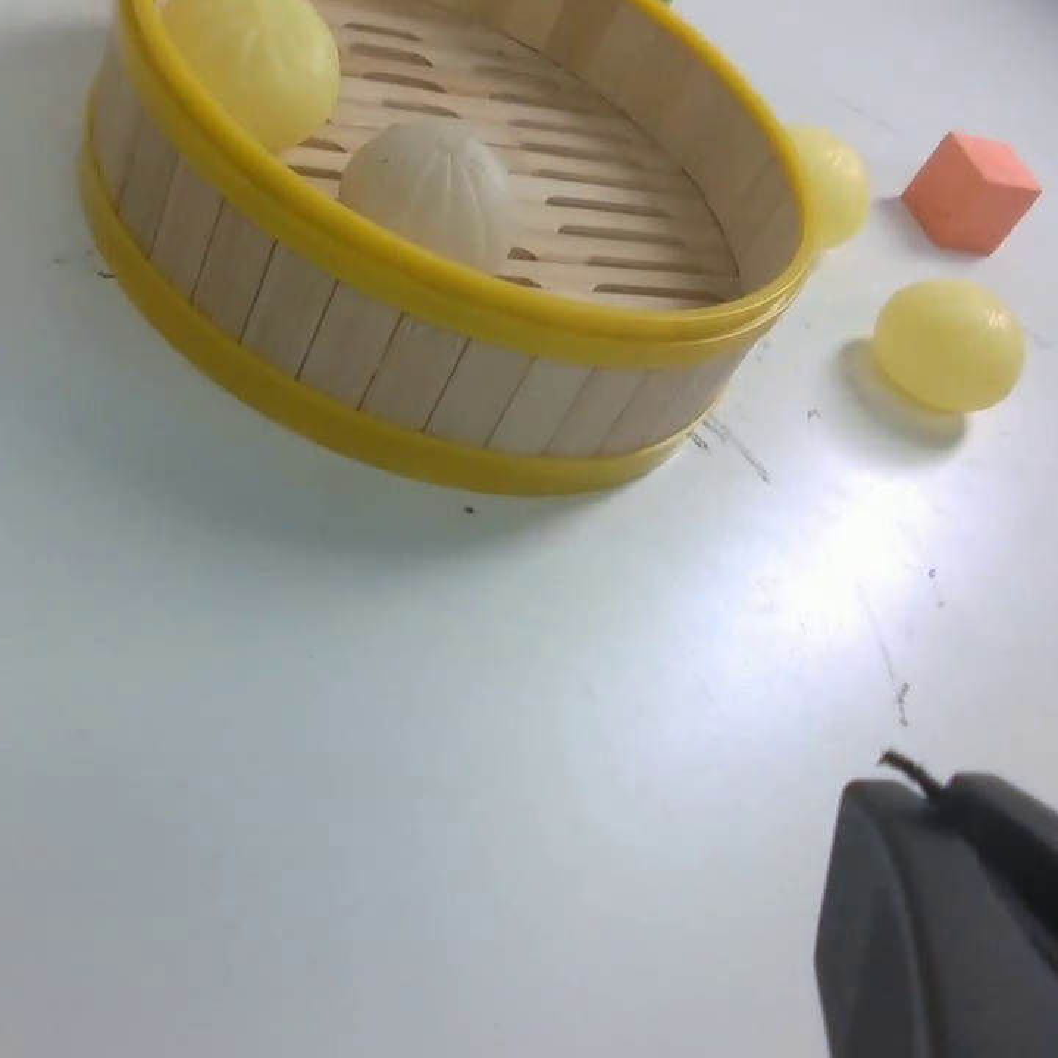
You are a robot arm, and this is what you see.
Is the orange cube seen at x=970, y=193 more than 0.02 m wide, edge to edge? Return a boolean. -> true
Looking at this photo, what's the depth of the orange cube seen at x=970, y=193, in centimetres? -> Roughly 56.9 cm from the viewpoint.
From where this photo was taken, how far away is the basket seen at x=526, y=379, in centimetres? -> That's 35.0 cm.
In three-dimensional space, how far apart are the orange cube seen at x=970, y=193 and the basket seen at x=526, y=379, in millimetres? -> It comes to 321 mm.
